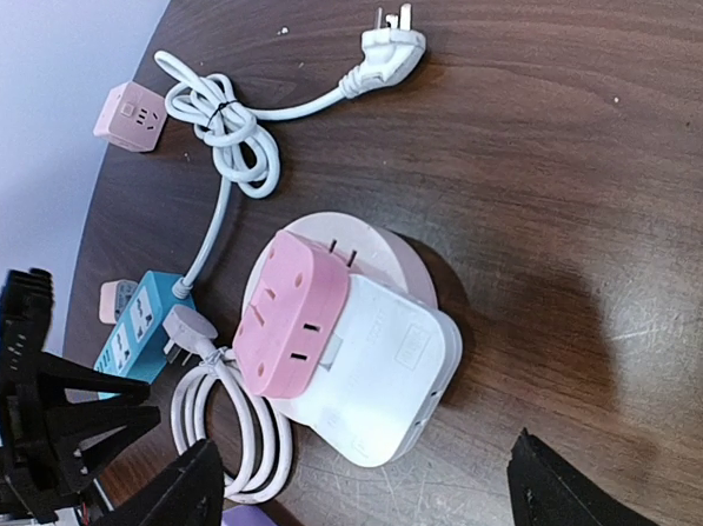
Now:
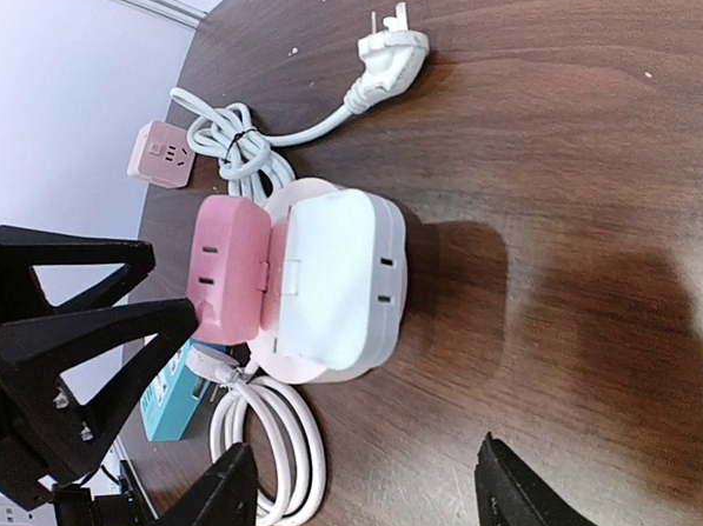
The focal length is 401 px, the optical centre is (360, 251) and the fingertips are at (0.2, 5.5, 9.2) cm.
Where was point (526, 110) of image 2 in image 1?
[509, 114]
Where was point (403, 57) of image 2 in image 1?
[403, 53]
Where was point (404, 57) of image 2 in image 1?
[404, 53]
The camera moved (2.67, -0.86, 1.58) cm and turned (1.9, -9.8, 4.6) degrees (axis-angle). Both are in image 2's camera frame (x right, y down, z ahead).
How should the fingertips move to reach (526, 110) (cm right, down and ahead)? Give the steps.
Match in image 1: (509, 114)
Lens distortion: significant, but it mostly cancels in the depth
With the camera's turn undone = (509, 114) rotated by (-1.9, 9.8, -4.6) degrees = (579, 103)
Shift in x = 579 - 526 = 53 px
Pixels from centre = 579 - 360 = 219 px
Depth = (focal length × move right - pixels from centre × move ahead) / shift = (401 × 2.67 - 219 × 1.58) / 53 = (1070.67 - 346.02) / 53 = 724.65 / 53 = 13.7 cm
Right of the camera ≈ 6.4 cm
Down from the camera ≈ -5.4 cm
From the fingertips = (right, down, depth) - fingertips = (6.4, -5.4, 13.7) - (0.2, 5.5, 9.2) = (6.2, -10.9, 4.5) cm
If I closed now, would that point be between the fingertips? no
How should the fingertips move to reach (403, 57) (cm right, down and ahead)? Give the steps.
Match in image 1: (403, 53)
Lens distortion: significant, but it mostly cancels in the depth
With the camera's turn undone = (403, 53) rotated by (-1.9, 9.8, -4.6) degrees = (457, 58)
Shift in x = 457 - 403 = 54 px
Pixels from centre = 457 - 360 = 97 px
Depth = (focal length × move right - pixels from centre × move ahead) / shift = (401 × 2.67 - 97 × 1.58) / 54 = (1070.67 - 153.26) / 54 = 917.41 / 54 = 17.0 cm
Right of the camera ≈ 2.0 cm
Down from the camera ≈ -9.0 cm
From the fingertips = (right, down, depth) - fingertips = (2.0, -9.0, 17.0) - (0.2, 5.5, 9.2) = (1.8, -14.5, 7.8) cm
If I closed now, would that point be between the fingertips? no
